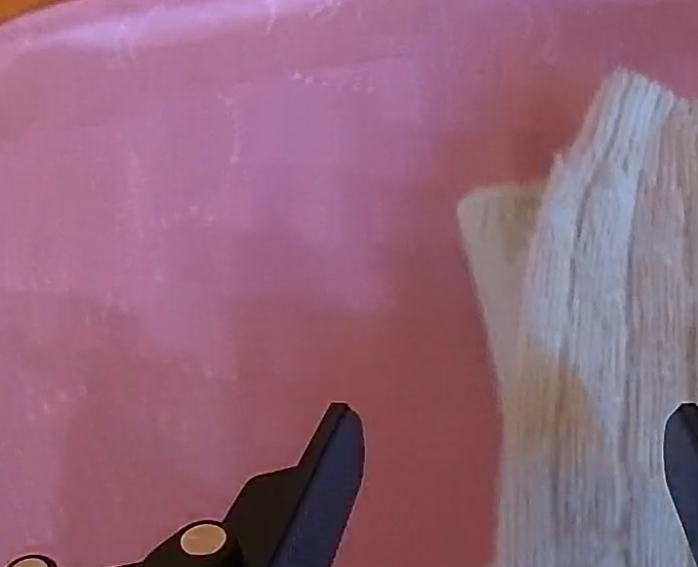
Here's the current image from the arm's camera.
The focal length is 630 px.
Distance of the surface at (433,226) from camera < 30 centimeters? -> Yes
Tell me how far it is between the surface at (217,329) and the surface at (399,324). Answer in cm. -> 6.9 centimeters
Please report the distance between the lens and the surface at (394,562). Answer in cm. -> 17.4 centimeters
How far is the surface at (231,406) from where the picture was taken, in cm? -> 21.7 centimeters
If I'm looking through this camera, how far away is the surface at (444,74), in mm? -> 305 millimeters
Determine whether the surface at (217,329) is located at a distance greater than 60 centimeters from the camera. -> No
